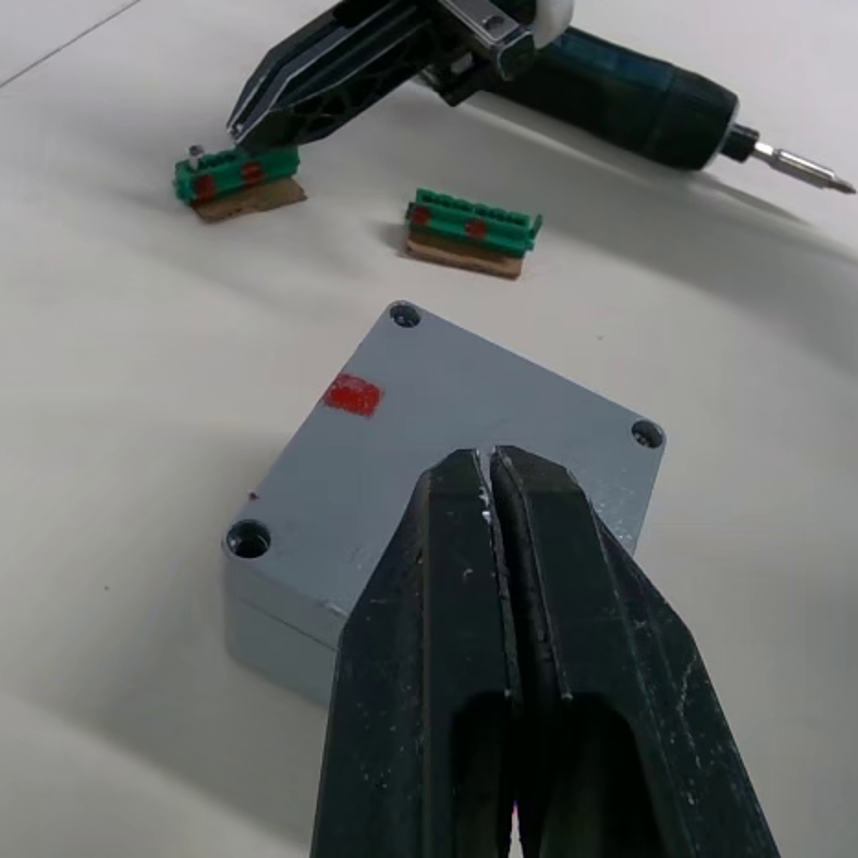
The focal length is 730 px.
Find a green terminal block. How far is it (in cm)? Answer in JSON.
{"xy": [499, 231], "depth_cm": 24.8}
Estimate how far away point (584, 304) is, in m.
0.276
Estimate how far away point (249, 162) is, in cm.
24.2
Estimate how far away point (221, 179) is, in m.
0.237
